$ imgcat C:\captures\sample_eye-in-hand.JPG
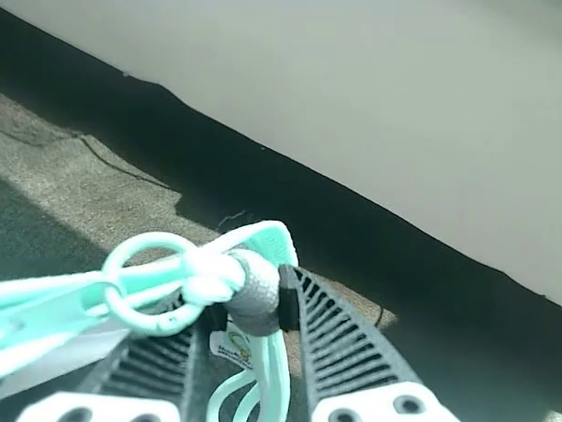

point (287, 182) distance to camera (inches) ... 17
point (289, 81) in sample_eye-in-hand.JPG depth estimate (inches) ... 14
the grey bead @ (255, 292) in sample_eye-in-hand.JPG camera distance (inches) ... 5
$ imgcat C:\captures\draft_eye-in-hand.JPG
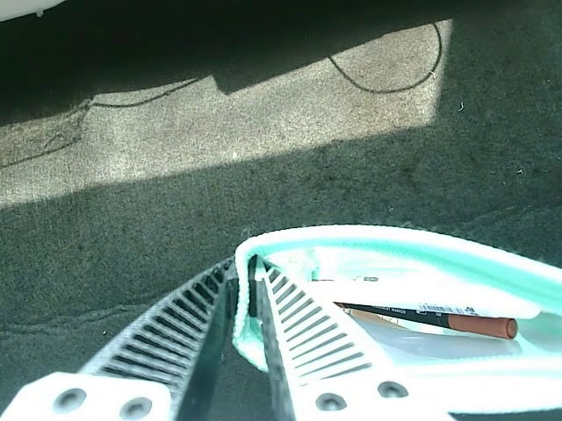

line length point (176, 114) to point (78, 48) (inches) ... 3
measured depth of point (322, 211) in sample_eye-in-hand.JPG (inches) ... 16
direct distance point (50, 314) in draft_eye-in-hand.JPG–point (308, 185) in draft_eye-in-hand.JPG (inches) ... 8
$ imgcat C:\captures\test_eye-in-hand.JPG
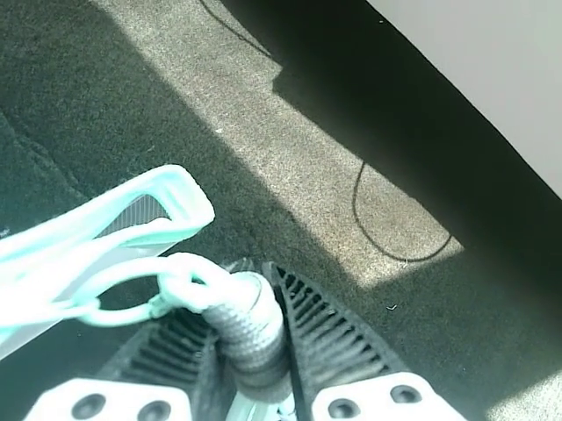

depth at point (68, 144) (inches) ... 12
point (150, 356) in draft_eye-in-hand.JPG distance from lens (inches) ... 3
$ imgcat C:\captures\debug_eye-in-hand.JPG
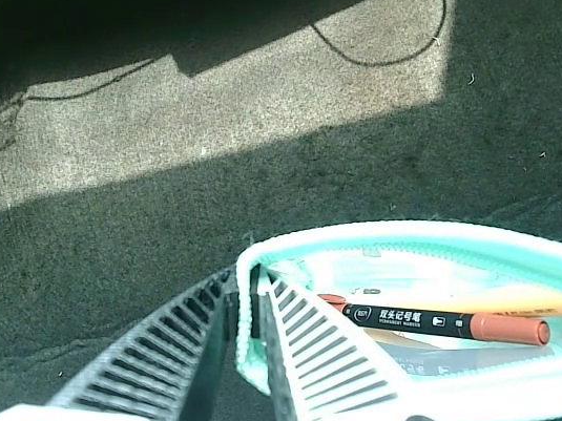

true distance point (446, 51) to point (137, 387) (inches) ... 9
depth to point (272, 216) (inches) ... 11
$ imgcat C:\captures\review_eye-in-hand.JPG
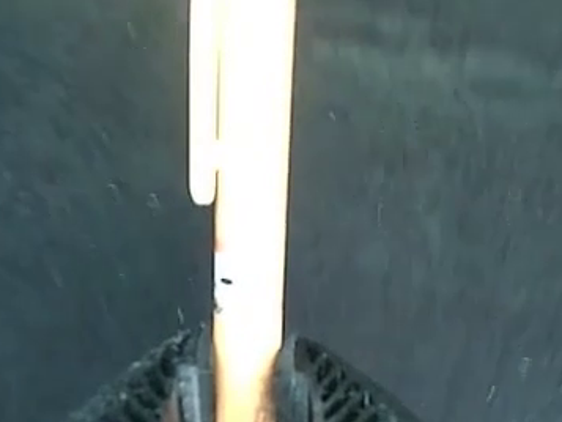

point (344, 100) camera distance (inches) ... 7
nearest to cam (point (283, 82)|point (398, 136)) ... point (283, 82)
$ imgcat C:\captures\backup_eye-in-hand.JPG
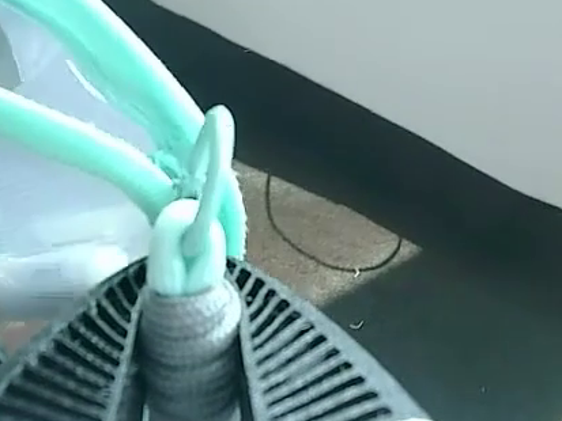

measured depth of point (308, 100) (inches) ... 21
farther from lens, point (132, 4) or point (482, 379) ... point (132, 4)
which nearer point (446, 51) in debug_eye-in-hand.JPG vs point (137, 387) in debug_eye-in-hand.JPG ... point (137, 387) in debug_eye-in-hand.JPG
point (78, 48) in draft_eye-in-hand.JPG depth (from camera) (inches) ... 10
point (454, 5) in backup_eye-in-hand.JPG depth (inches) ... 17
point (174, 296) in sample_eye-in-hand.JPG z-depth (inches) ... 4
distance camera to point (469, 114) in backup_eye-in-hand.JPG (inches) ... 19
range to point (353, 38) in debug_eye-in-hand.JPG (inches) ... 10
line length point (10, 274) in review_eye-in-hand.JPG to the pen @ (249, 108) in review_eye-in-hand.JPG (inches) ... 4
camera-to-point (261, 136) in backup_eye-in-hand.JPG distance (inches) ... 19
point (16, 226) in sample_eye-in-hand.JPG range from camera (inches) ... 13
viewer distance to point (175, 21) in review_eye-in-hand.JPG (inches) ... 6
